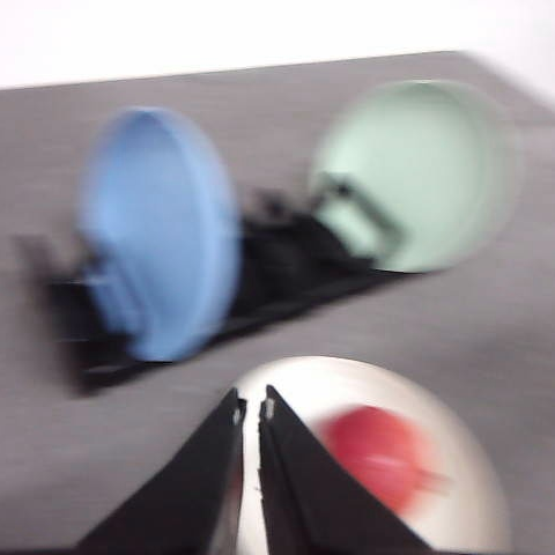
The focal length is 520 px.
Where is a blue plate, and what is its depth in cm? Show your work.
Location: (158, 214)
Opposite edges: (160, 109), (160, 360)
Span in the image = 360 - 109 = 251 px
Actual span ≈ 19.3 cm
Depth = focal length * actual span / span in the image = 520 * 19.3 / 251 = 40.0 cm
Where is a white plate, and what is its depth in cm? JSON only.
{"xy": [459, 515], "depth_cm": 39.7}
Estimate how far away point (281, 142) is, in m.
0.742
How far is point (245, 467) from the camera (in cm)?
10.7
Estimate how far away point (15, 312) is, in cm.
48.2
